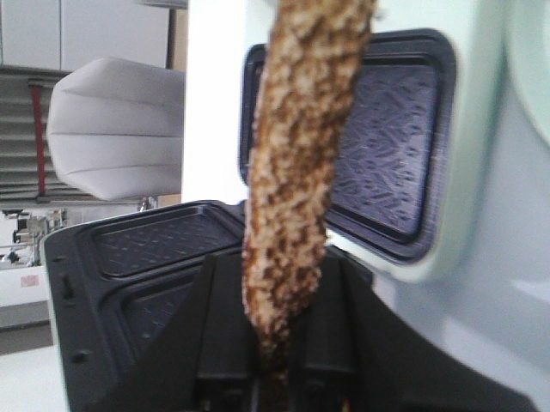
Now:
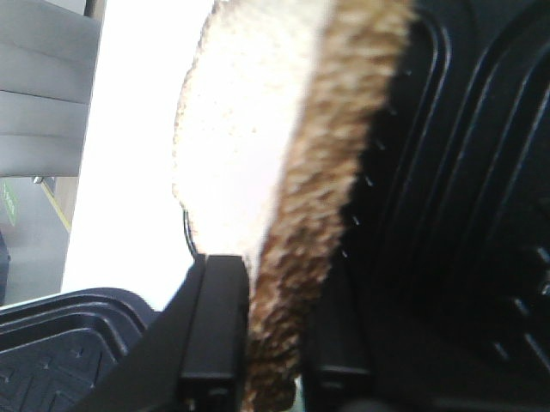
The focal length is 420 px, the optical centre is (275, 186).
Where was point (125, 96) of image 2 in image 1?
[206, 118]
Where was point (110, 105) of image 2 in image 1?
[197, 126]
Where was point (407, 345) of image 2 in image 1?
on the gripper
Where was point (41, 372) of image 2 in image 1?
[185, 223]
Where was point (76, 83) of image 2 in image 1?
[168, 122]
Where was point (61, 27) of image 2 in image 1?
[154, 80]
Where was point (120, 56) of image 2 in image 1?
[201, 94]
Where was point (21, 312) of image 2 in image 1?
[172, 208]
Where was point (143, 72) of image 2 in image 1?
[214, 102]
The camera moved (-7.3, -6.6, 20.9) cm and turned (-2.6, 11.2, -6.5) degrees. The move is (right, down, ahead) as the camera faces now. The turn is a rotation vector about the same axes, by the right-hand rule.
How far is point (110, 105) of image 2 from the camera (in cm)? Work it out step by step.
In image 1: (197, 126)
Lens distortion: small
With the camera's turn undone = (197, 126) rotated by (2.6, -11.2, 6.5) degrees = (116, 89)
Shift in y = 89 − 105 = -16 px
Pixels from centre = 89 − 186 = -97 px
Depth = (focal length × move down − pixels from centre × move ahead) / shift = (420 × (-6.6) − (-97) × 20.9) / (-16) = (-2772 − (-2027.3)) / (-16) = -744.7 / (-16) = 46.5 cm
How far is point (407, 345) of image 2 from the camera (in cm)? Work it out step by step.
In image 1: it moves with the camera, so can't triangulate
Depth by eye ≈ 7.7 cm
